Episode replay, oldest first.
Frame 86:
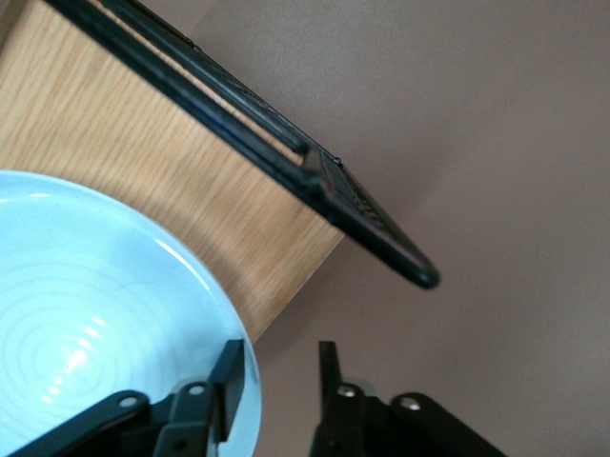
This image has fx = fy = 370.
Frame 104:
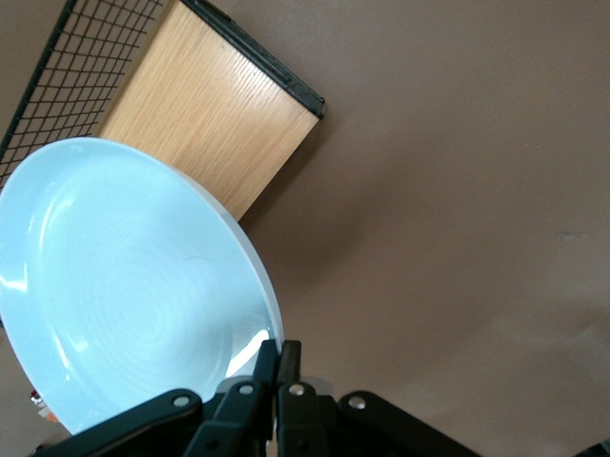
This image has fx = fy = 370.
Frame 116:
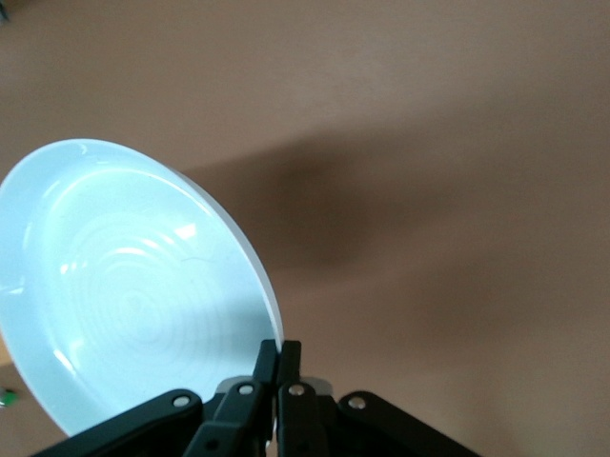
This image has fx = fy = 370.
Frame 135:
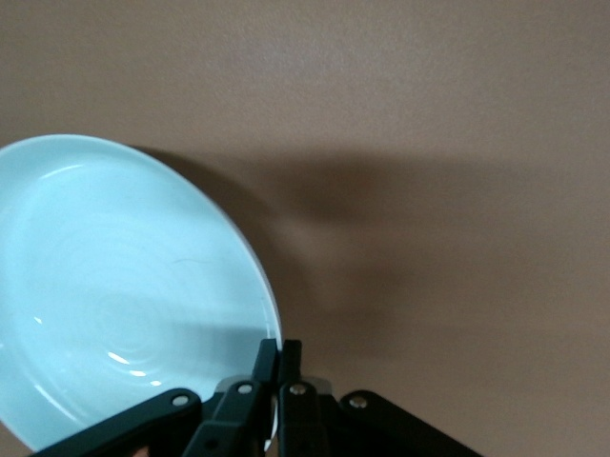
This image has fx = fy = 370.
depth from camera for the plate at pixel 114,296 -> approx. 188 millimetres
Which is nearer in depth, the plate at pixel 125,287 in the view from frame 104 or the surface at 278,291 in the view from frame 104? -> the plate at pixel 125,287 in the view from frame 104
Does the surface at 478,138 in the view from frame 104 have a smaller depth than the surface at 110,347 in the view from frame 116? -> no
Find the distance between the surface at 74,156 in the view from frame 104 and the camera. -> approx. 169 millimetres
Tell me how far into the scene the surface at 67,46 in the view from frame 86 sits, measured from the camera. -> approx. 134 millimetres
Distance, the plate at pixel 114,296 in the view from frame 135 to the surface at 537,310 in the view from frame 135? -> approx. 210 millimetres
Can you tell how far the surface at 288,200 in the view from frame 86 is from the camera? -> approx. 148 millimetres
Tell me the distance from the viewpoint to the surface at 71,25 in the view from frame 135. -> approx. 154 millimetres
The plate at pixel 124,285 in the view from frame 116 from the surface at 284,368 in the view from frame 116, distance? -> approx. 109 millimetres
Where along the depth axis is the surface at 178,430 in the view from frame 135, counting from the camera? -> approx. 103 millimetres
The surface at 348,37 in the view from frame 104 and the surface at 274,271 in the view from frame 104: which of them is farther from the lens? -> the surface at 274,271 in the view from frame 104
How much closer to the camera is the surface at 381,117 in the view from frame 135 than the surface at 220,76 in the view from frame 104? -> 148 millimetres
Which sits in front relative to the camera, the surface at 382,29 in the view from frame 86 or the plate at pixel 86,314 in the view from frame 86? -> the plate at pixel 86,314 in the view from frame 86
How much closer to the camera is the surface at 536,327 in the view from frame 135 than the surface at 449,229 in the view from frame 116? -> 303 millimetres
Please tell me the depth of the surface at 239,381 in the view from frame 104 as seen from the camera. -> approx. 124 millimetres
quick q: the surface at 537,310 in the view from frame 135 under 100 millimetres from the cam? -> no
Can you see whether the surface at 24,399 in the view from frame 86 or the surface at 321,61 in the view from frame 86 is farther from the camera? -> the surface at 321,61 in the view from frame 86
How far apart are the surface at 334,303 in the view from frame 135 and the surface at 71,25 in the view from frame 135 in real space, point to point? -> approx. 169 millimetres
